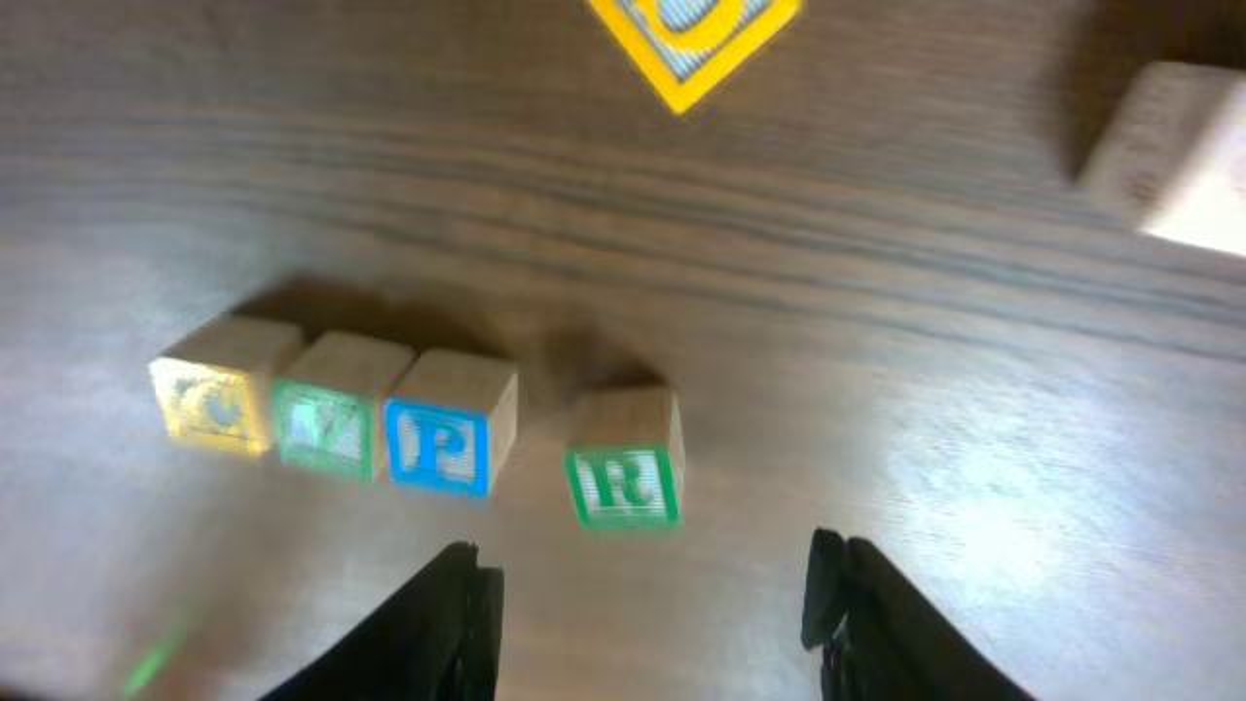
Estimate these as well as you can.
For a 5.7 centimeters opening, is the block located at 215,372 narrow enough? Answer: Yes.
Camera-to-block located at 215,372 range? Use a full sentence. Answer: The block located at 215,372 sits 17.8 centimeters from the camera.
